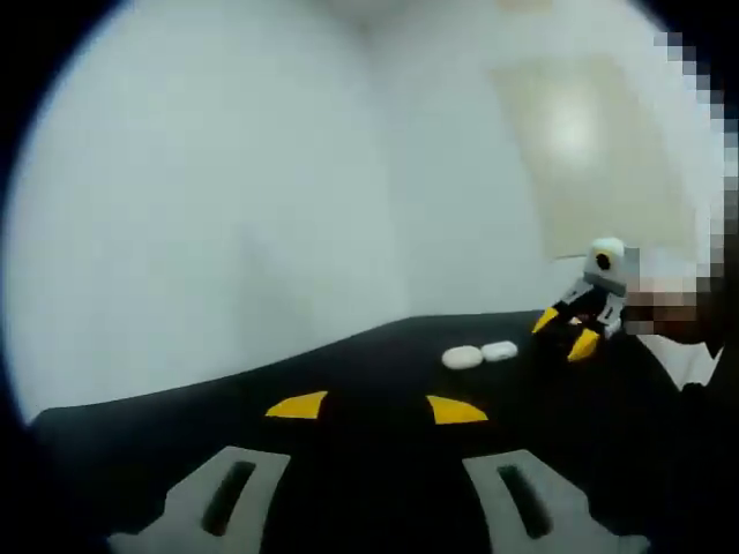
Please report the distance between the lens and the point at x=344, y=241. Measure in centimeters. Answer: 71.0 cm
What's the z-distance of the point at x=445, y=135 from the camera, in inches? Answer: 29.2 in
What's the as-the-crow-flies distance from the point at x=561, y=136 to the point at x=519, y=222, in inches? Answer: 13.2 in
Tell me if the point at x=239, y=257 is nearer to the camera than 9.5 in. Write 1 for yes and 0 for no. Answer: 0
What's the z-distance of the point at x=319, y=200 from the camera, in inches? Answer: 25.3 in
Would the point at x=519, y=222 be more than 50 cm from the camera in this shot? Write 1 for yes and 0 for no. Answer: 1
